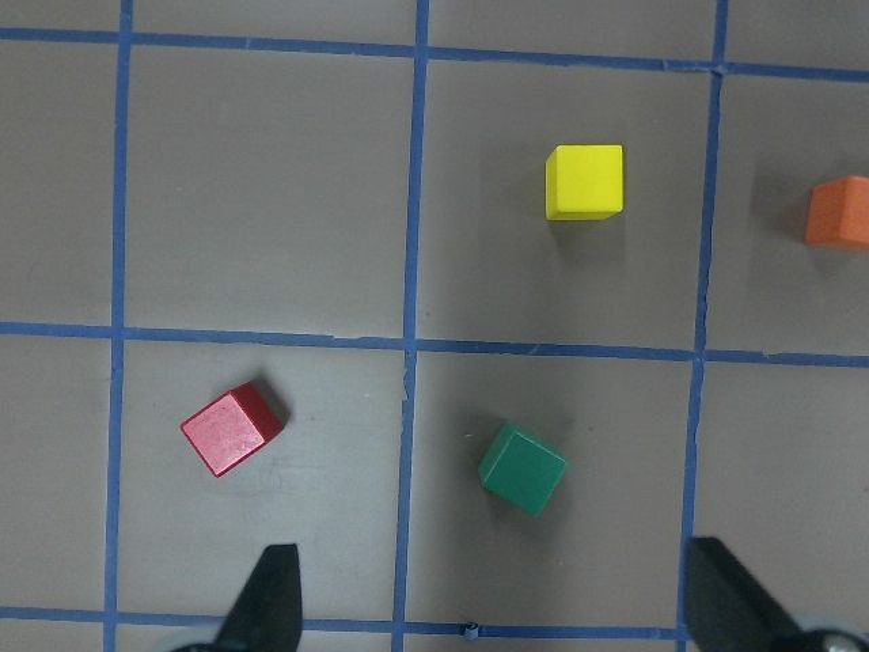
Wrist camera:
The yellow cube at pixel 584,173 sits 46.8 centimetres from the camera.
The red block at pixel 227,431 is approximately 6.2 centimetres in width.
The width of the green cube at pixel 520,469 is 5.6 centimetres.
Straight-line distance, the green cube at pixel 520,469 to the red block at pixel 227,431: 22.1 centimetres.
